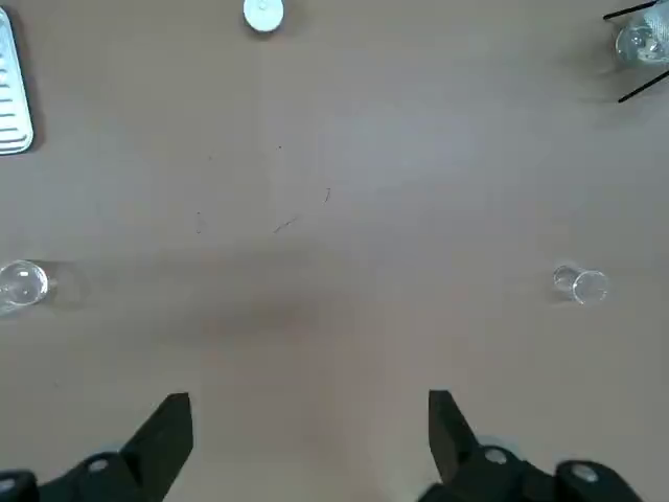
### Distance of point column 321, row 45 from the lens? Use m. Number only.
0.567

### Is point column 471, row 69 out past 1 meter from the camera? Write 1 for yes and 0 for no.
0

### Report the depth value at point column 278, row 394. Use m. Number only.
0.648

